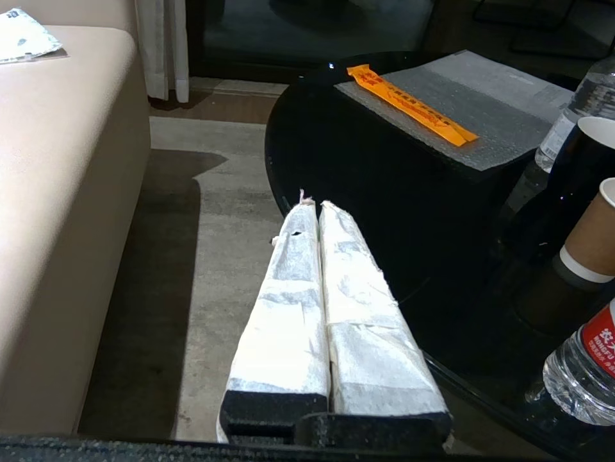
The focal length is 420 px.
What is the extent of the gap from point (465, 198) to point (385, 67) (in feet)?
1.34

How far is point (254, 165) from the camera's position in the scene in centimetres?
126.7

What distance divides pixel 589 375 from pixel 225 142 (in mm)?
1187

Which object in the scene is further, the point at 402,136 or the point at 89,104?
the point at 402,136

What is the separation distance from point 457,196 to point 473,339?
22.7cm

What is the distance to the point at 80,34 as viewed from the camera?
2.388 feet

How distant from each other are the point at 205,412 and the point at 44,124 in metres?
0.53

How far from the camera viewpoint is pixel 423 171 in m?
0.59

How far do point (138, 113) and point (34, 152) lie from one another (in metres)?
0.35

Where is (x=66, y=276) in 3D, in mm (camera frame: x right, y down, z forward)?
(-278, 53, 454)

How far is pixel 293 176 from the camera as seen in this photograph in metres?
0.53

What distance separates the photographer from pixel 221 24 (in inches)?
59.52

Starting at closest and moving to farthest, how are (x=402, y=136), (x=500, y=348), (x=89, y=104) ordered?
(x=500, y=348) → (x=89, y=104) → (x=402, y=136)

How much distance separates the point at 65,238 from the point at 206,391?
42.0 centimetres

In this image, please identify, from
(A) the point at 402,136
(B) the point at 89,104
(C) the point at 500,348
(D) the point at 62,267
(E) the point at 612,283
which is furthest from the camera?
(A) the point at 402,136

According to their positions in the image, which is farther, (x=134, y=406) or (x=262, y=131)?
(x=262, y=131)

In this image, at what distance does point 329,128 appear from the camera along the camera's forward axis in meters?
0.64

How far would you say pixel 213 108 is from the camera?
1470 millimetres

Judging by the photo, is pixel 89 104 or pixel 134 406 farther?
pixel 134 406

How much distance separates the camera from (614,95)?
1.828 feet

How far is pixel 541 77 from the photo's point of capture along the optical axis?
0.96 m

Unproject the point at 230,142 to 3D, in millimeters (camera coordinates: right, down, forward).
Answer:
(-252, -289, 1336)

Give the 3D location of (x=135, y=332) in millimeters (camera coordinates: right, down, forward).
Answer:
(-344, 203, 797)
